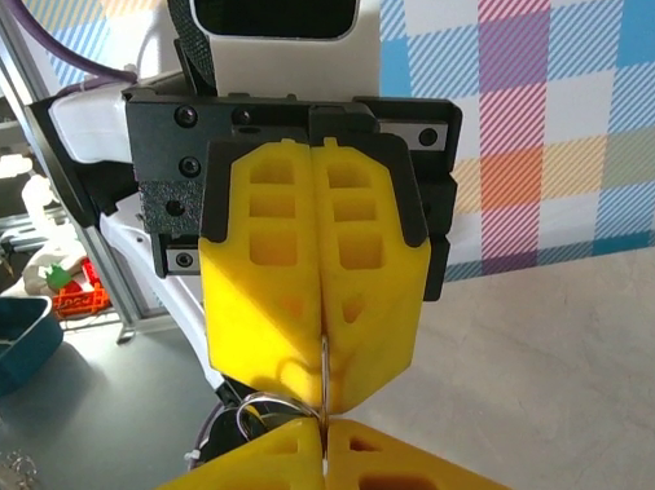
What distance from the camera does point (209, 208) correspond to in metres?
0.111

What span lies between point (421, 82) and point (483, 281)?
29.5 centimetres

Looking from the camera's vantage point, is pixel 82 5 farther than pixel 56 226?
No

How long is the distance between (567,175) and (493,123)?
146 mm

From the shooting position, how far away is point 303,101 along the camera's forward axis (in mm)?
151

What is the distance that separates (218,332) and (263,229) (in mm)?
24

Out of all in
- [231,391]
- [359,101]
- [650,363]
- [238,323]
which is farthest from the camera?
[650,363]

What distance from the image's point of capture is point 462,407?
0.560m

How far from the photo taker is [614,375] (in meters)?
0.562

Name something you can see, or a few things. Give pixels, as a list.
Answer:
- keyring [247, 407]

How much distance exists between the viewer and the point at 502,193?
74.8cm

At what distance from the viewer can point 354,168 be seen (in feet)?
0.413

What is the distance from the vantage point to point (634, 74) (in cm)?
67.0

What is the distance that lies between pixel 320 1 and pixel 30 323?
831 mm

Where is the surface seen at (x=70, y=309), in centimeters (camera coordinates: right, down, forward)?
(-43.9, 11.1, 85.2)

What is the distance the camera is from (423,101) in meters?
0.163

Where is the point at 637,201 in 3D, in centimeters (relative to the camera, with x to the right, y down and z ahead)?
(46.5, -6.6, 77.0)

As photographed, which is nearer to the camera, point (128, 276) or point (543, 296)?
point (543, 296)
